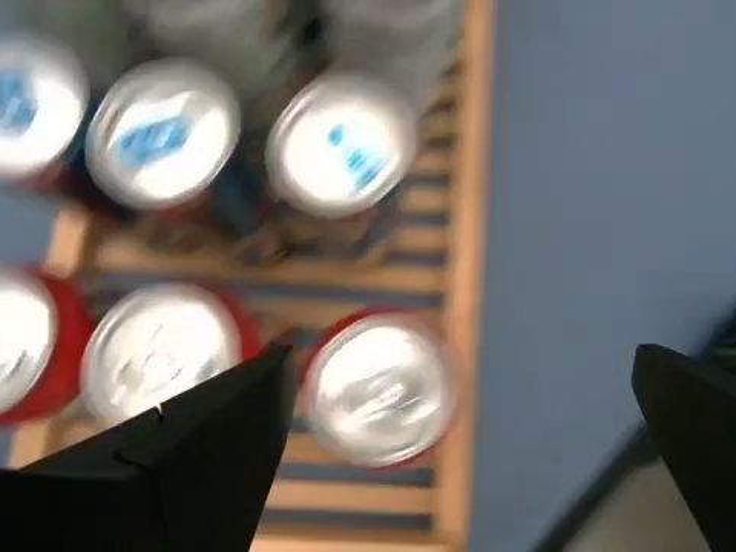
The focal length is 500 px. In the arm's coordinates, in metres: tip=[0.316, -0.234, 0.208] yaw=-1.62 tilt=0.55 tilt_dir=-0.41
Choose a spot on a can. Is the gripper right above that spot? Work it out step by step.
Can: pixel (8, 319)
Where the gripper would land: (370, 364)
Offset right in the picture ≈ -0.120 m
Offset up in the picture ≈ 0.013 m
Picture right, in the arm's axes = (cos(yaw), sin(yaw)) = (cos(-1.62), sin(-1.62)) = (-0.049, -0.999)
Picture up, in the arm's axes = (-sin(yaw), cos(yaw)) = (0.999, -0.049)
Move = offset right · picture right + offset up · picture up = -0.120 · (-0.049, -0.999) + 0.013 · (0.999, -0.049) = (0.019, 0.119) m
Goal = tip + move = (0.316, -0.234) + (0.019, 0.119) = (0.335, -0.115) m
Distance to move = √(0.019² + 0.119²) = 0.121 m
Lined up (within 0.02 m)? 0.121 ≥ 0.02, so no
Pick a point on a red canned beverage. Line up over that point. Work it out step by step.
Red canned beverage: pixel (175, 335)
Where the gripper would land: (370, 364)
Offset right in the picture ≈ -0.077 m
Offset up in the picture ≈ 0.009 m
Picture right, in the arm's axes = (cos(yaw), sin(yaw)) = (cos(-1.62), sin(-1.62)) = (-0.049, -0.999)
Picture up, in the arm's axes = (-sin(yaw), cos(yaw)) = (0.999, -0.049)
Move = offset right · picture right + offset up · picture up = -0.077 · (-0.049, -0.999) + 0.009 · (0.999, -0.049) = (0.013, 0.076) m
Goal = tip + move = (0.316, -0.234) + (0.013, 0.076) = (0.329, -0.158) m
Distance to move = √(0.013² + 0.076²) = 0.077 m
Already lined up (within 0.02 m)? 0.077 ≥ 0.02, so no
